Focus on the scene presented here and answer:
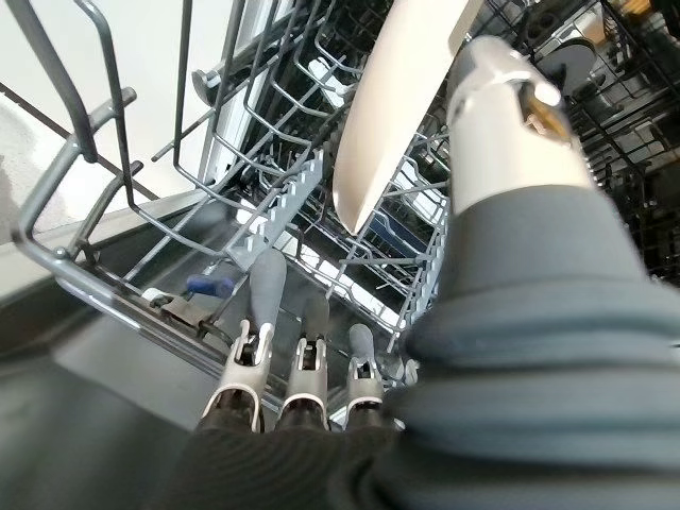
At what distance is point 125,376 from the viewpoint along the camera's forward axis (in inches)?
8.15

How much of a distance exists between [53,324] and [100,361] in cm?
3.4

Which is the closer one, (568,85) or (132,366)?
(132,366)

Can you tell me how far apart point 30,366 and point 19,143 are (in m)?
0.58

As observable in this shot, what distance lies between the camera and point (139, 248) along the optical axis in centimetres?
26.9

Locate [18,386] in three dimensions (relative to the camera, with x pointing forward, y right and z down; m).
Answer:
(0.159, -0.156, 0.062)

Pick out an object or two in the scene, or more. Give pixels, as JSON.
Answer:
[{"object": "dishwasher rack", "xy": [128, 286]}]

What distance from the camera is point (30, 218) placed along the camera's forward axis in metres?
0.10

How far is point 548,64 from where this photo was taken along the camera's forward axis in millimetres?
396

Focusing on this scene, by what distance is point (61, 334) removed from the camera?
0.635ft

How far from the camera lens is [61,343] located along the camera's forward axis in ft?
0.63

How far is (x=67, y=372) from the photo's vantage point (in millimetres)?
186

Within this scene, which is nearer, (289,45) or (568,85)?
(289,45)

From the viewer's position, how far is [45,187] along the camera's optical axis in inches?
4.20

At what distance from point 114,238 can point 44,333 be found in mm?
76

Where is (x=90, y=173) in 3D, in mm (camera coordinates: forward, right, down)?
(577, -433, -153)
